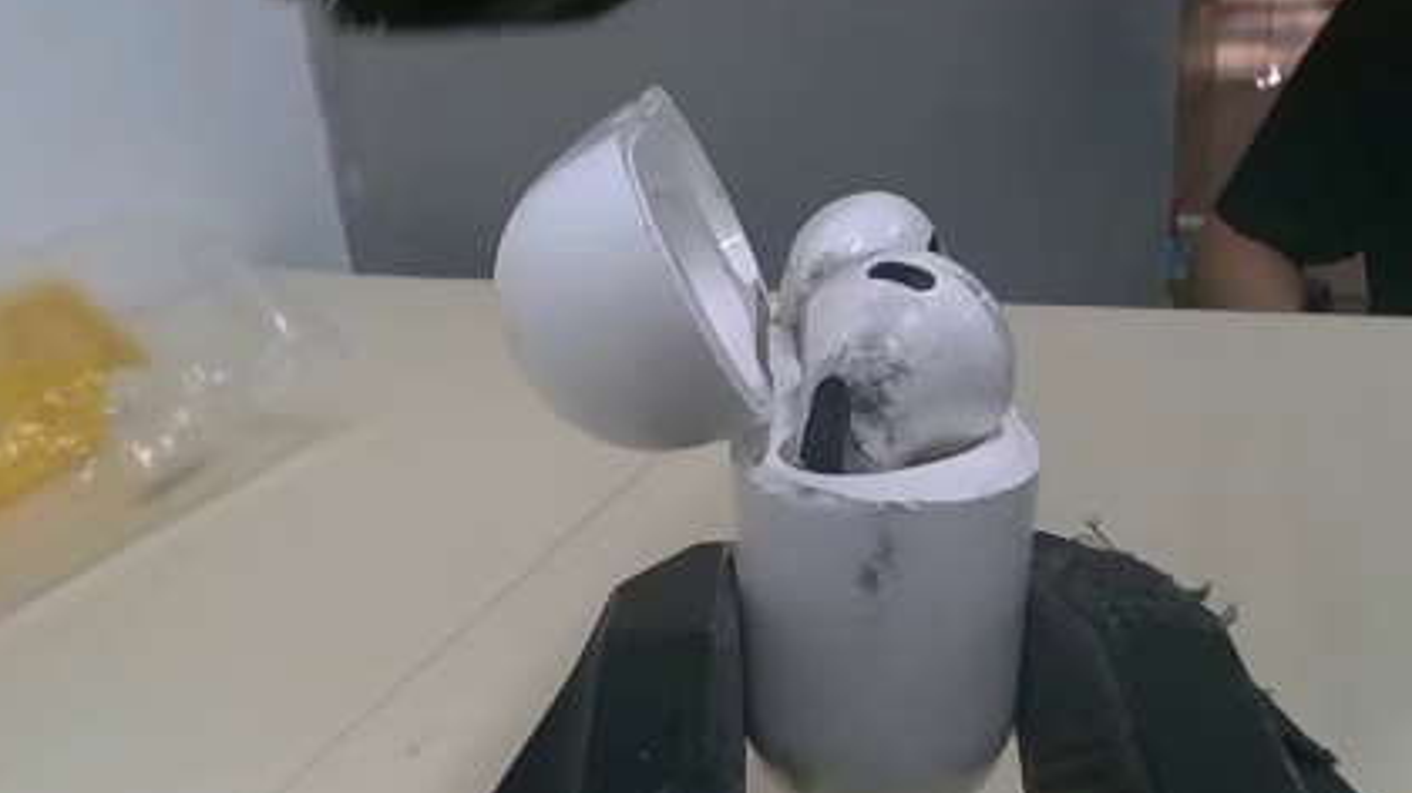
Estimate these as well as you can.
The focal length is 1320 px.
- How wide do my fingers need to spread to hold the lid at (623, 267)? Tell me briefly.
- Close to 17 mm.
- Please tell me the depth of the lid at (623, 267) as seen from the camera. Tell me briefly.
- 82 mm.
